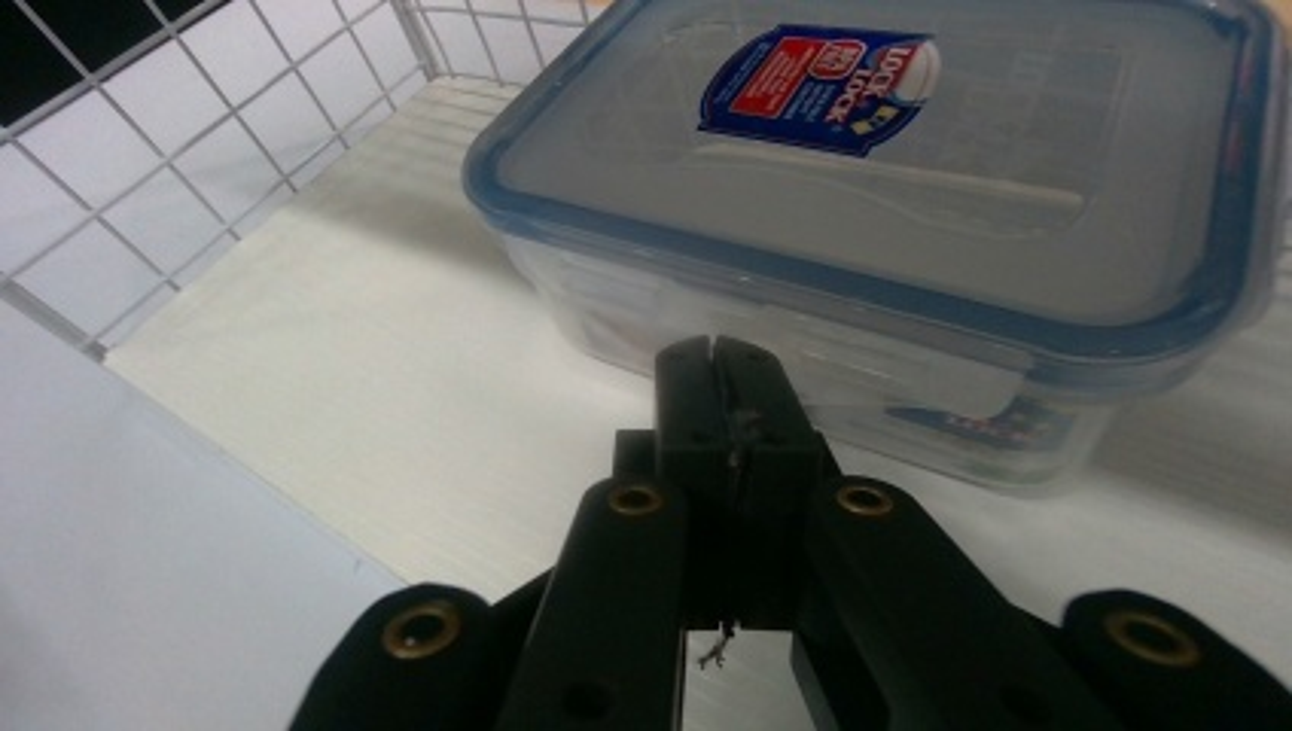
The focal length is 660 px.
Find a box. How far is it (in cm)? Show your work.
Position in the image: (900, 229)
Edge pixels: (504, 248), (1278, 248)
Span in pixels = 1278 − 504 = 774 px
Real span ≈ 11.4 cm
Distance from the camera = focal length × real span / span in pixels = 660 × 11.4 / 774 = 9.7 cm
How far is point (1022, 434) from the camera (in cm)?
9.9
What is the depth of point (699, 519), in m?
0.079
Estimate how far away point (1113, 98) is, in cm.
10.3
